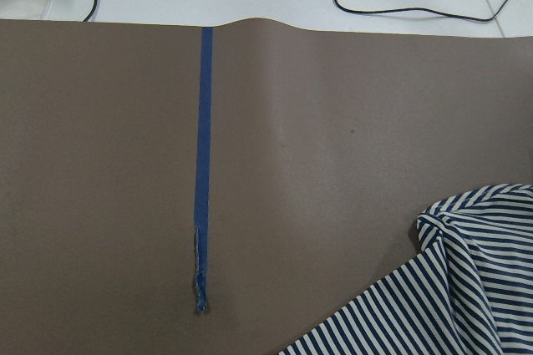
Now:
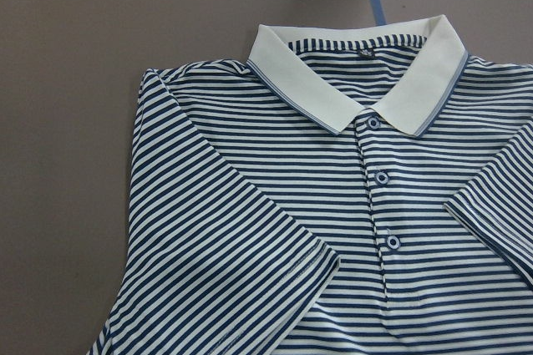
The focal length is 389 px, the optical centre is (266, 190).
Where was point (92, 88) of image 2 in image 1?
[392, 209]
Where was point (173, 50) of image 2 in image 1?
[463, 169]
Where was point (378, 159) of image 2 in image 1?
out of view
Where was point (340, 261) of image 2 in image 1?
out of view
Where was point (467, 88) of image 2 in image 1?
out of view
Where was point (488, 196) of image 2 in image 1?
out of view
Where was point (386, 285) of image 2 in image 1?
out of view
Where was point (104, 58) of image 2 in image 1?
[395, 174]
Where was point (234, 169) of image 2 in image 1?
out of view
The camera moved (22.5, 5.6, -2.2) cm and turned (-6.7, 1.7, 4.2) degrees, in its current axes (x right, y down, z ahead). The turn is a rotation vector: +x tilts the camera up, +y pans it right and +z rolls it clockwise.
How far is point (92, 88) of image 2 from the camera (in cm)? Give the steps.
Same point in image 1: (392, 209)
Lens distortion: small
Corrected for the turn = (392, 209) rotated by (6.7, -1.7, -4.2) degrees = (379, 155)
Disparity in x = 379 - 92 = 287 px
Pixels from centre = 379 - 266 = 113 px
Depth = (focal length · move right - pixels from centre · move ahead) / disparity = (389 · 22.5 - 113 · (-2.2)) / 287 = (8752.5 - (-248.6)) / 287 = 9001.1 / 287 = 31.4 cm
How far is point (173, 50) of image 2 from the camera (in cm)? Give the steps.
Same point in image 1: (463, 169)
Lens distortion: small
Corrected for the turn = (463, 169) rotated by (6.7, -1.7, -4.2) degrees = (448, 109)
Disparity in x = 448 - 173 = 275 px
Pixels from centre = 448 - 266 = 182 px
Depth = (focal length · move right - pixels from centre · move ahead) / disparity = (389 · 22.5 - 182 · (-2.2)) / 275 = (8752.5 - (-400.4)) / 275 = 9152.9 / 275 = 33.3 cm
